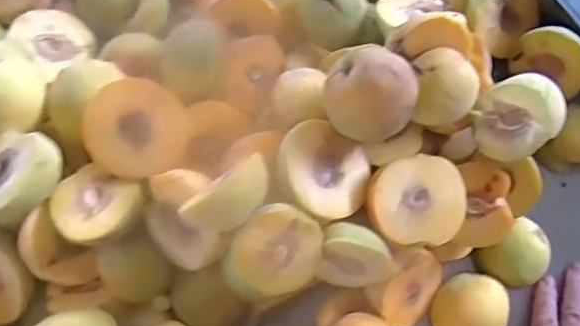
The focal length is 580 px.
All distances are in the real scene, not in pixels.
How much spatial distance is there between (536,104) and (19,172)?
34.2 cm

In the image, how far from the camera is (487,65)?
43.6 cm

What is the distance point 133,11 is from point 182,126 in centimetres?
14.2

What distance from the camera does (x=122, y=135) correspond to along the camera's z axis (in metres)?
0.407

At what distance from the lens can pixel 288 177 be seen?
14.48 inches

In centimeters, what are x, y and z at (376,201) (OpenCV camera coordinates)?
(5.9, 2.6, 39.1)

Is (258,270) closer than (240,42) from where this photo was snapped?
Yes

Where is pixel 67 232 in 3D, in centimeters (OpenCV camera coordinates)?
(-14.1, 4.5, 39.1)

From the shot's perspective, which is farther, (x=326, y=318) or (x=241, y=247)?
(x=326, y=318)

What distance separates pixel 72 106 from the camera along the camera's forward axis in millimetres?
424

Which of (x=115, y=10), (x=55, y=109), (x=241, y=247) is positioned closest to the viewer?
(x=241, y=247)

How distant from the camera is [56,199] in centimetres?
40.8

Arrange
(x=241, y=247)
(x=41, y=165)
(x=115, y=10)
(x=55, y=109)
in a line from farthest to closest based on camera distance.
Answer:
(x=115, y=10) > (x=55, y=109) > (x=41, y=165) > (x=241, y=247)

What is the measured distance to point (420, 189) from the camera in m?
0.391

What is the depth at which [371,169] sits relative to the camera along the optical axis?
1.285 ft

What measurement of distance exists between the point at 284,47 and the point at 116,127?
14.6cm

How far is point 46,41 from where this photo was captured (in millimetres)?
481

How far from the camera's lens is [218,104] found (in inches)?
17.11

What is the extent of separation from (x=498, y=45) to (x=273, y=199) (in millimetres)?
234

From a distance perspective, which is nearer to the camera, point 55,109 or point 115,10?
point 55,109

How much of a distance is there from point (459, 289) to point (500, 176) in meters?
0.090

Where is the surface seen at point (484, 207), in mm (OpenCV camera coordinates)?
(140, 32, 405)

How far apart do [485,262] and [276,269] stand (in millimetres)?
168
